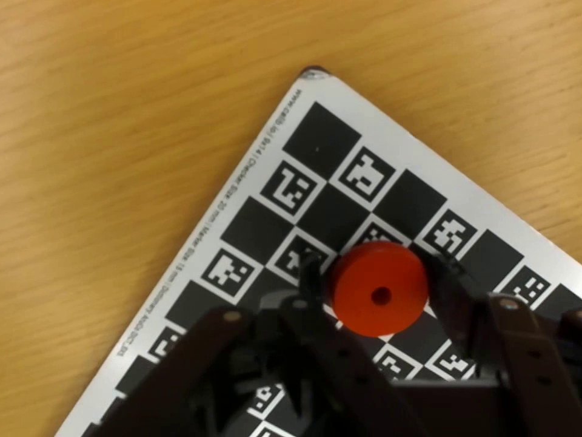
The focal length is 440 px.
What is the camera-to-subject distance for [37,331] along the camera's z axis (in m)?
0.18

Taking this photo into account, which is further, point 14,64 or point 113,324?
point 113,324

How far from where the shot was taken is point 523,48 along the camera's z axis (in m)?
0.15

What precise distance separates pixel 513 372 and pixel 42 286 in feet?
0.53

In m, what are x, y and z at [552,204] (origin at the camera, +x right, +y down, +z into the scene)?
(0.106, -0.006, 0.179)

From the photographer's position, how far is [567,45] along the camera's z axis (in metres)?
0.16

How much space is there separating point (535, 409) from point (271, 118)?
111mm

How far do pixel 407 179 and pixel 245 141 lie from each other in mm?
60

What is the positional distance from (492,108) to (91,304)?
0.558 feet

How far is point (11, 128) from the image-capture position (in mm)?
151

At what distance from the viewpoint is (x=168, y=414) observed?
0.09 metres

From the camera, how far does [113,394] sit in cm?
18.4

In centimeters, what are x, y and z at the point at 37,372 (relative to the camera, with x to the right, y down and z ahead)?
(-10.5, 6.3, 18.5)

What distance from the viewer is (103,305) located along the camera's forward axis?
17.7 centimetres

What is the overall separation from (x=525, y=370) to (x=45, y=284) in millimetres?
164

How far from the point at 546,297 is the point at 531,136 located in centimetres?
6.5

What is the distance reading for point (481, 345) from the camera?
0.13 metres

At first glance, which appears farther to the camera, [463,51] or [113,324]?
[113,324]

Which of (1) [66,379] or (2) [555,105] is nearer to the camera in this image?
(2) [555,105]

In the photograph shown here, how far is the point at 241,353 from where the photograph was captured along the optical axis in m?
0.11

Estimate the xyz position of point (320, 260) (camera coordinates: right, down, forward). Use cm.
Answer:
(1.1, 1.6, 16.9)
